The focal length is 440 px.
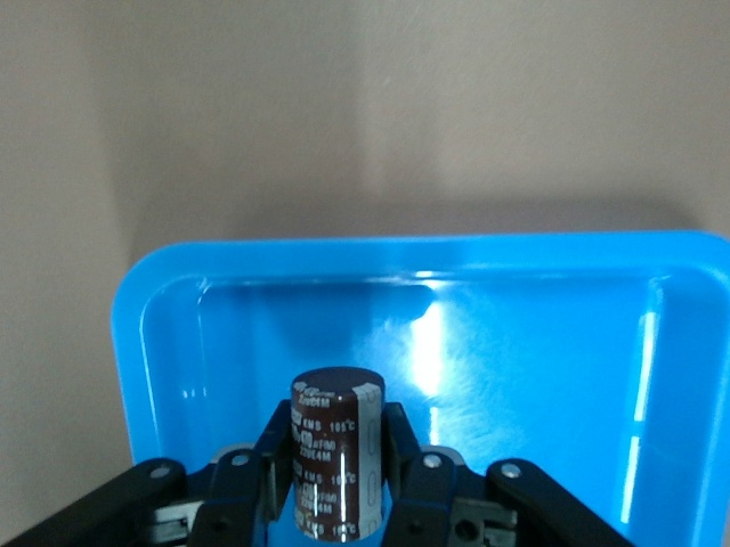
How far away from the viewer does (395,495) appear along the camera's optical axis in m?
0.125

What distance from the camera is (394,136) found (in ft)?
0.616

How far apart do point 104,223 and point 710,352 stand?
269 mm

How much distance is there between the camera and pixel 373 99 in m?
0.184

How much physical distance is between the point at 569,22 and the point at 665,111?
0.184 feet

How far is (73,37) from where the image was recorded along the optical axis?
177 millimetres

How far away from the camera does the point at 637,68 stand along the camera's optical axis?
0.183 metres

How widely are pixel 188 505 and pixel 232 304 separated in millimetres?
116

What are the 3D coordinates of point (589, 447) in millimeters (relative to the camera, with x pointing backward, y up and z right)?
(-220, -85, 111)

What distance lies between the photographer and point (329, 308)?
0.202 meters

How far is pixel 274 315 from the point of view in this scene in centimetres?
20.2

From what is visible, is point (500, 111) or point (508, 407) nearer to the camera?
point (500, 111)

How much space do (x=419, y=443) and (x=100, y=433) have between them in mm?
174

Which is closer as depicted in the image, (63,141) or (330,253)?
(330,253)

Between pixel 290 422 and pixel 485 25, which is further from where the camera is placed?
pixel 485 25

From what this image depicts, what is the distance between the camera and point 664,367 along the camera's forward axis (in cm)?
20.7

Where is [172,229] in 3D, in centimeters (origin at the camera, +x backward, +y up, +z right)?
(-19.6, 2.2, -8.7)
